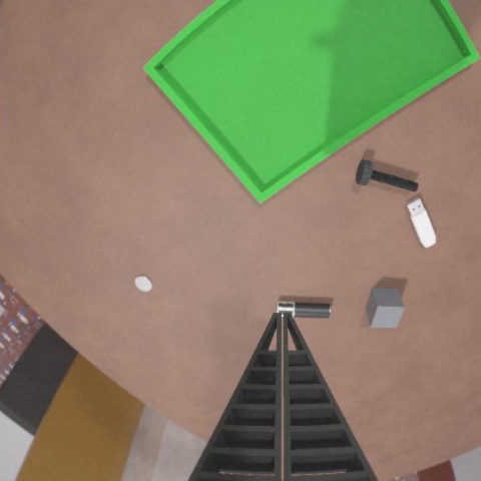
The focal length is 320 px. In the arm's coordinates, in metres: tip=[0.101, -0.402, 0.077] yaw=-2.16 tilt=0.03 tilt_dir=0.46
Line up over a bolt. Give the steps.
Bolt: pixel (368, 173)
Spot straight below the gripper: (284, 215)
Gap right in the picture ≈ 0.060 m
Gap up in the picture ≈ 0.044 m
Picture right, in the arm's axes = (cos(yaw), sin(yaw)) = (cos(-2.16), sin(-2.16)) = (-0.556, -0.831)
Picture up, in the arm's axes = (-sin(yaw), cos(yaw)) = (0.831, -0.556)
Move = gap right × picture right + gap up × picture up = 0.060 × (-0.556, -0.831) + 0.044 × (0.831, -0.556) = (0.003, -0.074) m
Goal = tip + move = (0.101, -0.402) + (0.003, -0.074) = (0.104, -0.476) m
Distance to move = √(0.003² + (-0.074)²) = 0.074 m
Lined up before the move (within 0.02 m)? 0.074 ≥ 0.02, so no
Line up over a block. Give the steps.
Block: pixel (384, 308)
Spot straight below the gripper: (284, 215)
Gap right in the picture ≈ 0.089 m
Gap up in the picture ≈ -0.076 m
Picture right, in the arm's axes = (cos(yaw), sin(yaw)) = (cos(-2.16), sin(-2.16)) = (-0.556, -0.831)
Picture up, in the arm's axes = (-sin(yaw), cos(yaw)) = (0.831, -0.556)
Move = gap right × picture right + gap up × picture up = 0.089 × (-0.556, -0.831) + (-0.076) × (0.831, -0.556) = (-0.113, -0.032) m
Goal = tip + move = (0.101, -0.402) + (-0.113, -0.032) = (-0.012, -0.434) m
Distance to move = √((-0.113)² + (-0.032)²) = 0.117 m
Lined up before the move (within 0.02 m)? 0.117 ≥ 0.02, so no
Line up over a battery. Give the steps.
Battery: pixel (305, 310)
Spot straight below the gripper: (284, 215)
Gap right in the picture ≈ 0.019 m
Gap up in the picture ≈ -0.091 m
Picture right, in the arm's axes = (cos(yaw), sin(yaw)) = (cos(-2.16), sin(-2.16)) = (-0.556, -0.831)
Picture up, in the arm's axes = (-sin(yaw), cos(yaw)) = (0.831, -0.556)
Move = gap right × picture right + gap up × picture up = 0.019 × (-0.556, -0.831) + (-0.091) × (0.831, -0.556) = (-0.086, 0.035) m
Goal = tip + move = (0.101, -0.402) + (-0.086, 0.035) = (0.015, -0.367) m
Distance to move = √((-0.086)² + 0.035²) = 0.093 m
Lined up before the move (within 0.02 m)? 0.093 ≥ 0.02, so no
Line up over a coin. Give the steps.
Coin: pixel (143, 283)
Spot straight below the gripper: (284, 215)
Gap right in the picture ≈ -0.140 m
Gap up in the picture ≈ -0.072 m
Picture right, in the arm's axes = (cos(yaw), sin(yaw)) = (cos(-2.16), sin(-2.16)) = (-0.556, -0.831)
Picture up, in the arm's axes = (-sin(yaw), cos(yaw)) = (0.831, -0.556)
Move = gap right × picture right + gap up × picture up = -0.140 × (-0.556, -0.831) + (-0.072) × (0.831, -0.556) = (0.018, 0.156) m
Goal = tip + move = (0.101, -0.402) + (0.018, 0.156) = (0.119, -0.246) m
Distance to move = √(0.018² + 0.156²) = 0.157 m
Lined up before the move (within 0.02 m)? 0.157 ≥ 0.02, so no
